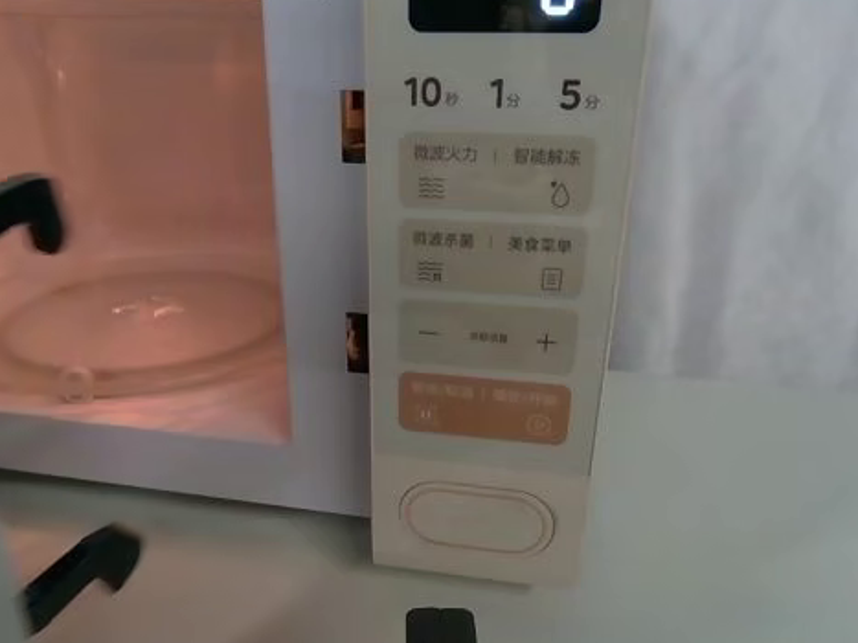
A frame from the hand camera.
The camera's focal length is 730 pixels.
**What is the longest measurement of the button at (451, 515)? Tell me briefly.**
Approximately 2.2 inches.

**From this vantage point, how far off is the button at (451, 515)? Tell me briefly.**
Close to 10.6 inches.

